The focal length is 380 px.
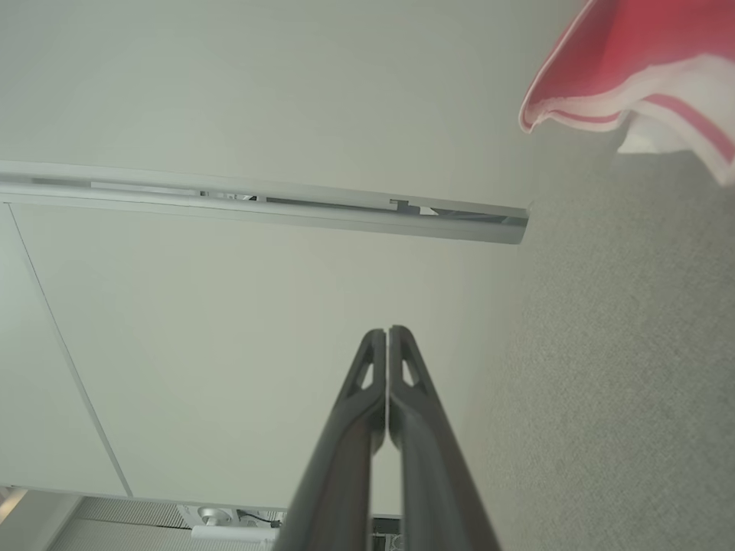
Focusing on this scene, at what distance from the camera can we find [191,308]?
846mm

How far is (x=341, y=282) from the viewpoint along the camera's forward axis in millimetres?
795

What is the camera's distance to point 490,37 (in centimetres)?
59.1

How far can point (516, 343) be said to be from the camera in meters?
0.358

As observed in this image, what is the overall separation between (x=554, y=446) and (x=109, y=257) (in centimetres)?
87.9

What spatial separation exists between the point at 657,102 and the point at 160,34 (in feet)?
2.434

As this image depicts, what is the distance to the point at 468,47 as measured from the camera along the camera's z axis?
60.1cm

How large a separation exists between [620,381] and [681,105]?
14.8 centimetres

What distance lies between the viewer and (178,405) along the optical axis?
3.187 ft

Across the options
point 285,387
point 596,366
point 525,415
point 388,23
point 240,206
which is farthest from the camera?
point 285,387

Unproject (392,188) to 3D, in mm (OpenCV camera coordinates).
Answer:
(46, -161, 713)

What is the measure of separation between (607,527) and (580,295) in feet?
0.468

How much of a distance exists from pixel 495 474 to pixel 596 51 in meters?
0.357

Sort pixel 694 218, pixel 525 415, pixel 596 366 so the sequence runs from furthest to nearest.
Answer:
1. pixel 525 415
2. pixel 596 366
3. pixel 694 218

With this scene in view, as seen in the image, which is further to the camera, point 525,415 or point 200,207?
point 200,207

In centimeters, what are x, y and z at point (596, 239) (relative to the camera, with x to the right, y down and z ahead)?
(15.1, -2.4, 24.4)

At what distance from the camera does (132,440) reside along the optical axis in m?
1.042

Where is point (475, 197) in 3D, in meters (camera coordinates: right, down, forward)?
(0.199, -0.145, 0.705)

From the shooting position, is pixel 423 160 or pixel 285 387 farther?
pixel 285 387

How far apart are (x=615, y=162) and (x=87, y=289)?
98.2 cm

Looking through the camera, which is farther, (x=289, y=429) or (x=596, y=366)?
(x=289, y=429)

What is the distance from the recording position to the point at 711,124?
0.101m

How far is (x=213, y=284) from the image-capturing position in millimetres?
817
